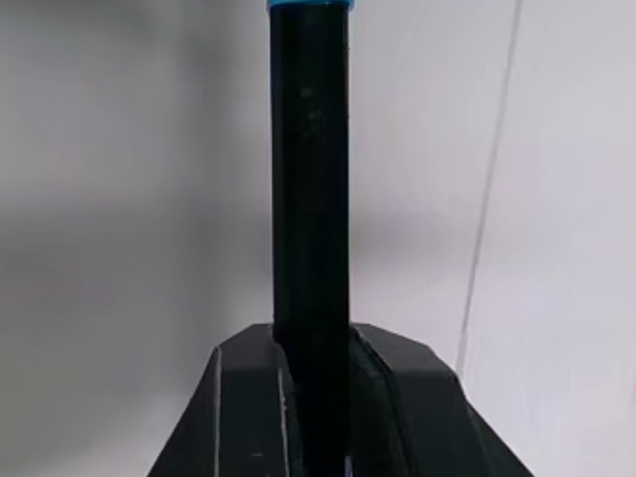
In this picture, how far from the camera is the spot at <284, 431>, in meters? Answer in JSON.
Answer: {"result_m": 0.07}
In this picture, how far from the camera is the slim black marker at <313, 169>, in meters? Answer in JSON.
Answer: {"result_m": 0.09}
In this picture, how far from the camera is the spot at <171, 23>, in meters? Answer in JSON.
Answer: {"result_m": 0.12}
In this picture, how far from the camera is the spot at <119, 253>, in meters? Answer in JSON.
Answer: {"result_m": 0.12}
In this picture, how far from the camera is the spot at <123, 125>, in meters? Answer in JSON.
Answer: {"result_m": 0.12}
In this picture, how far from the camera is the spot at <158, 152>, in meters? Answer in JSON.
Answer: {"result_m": 0.12}
